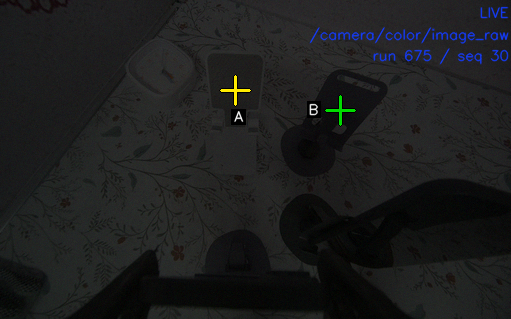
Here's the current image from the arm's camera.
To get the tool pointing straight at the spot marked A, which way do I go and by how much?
0.010 meters to the left and 0.059 meters up

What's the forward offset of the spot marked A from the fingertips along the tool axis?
0.161 meters

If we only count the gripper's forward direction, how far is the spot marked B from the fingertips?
0.140 meters

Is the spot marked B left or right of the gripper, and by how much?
0.110 meters to the right

